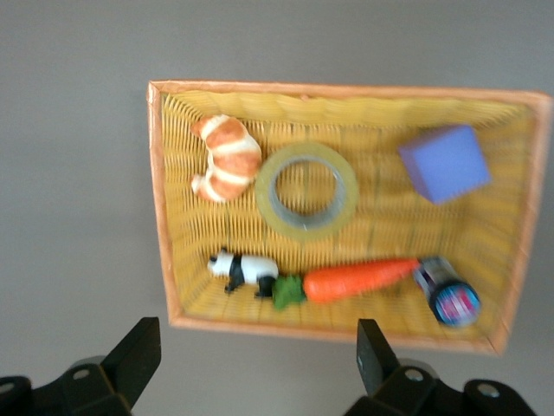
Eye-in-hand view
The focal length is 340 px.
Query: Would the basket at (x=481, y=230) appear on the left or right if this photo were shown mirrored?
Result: left
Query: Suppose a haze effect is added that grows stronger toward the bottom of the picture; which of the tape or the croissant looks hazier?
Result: the tape
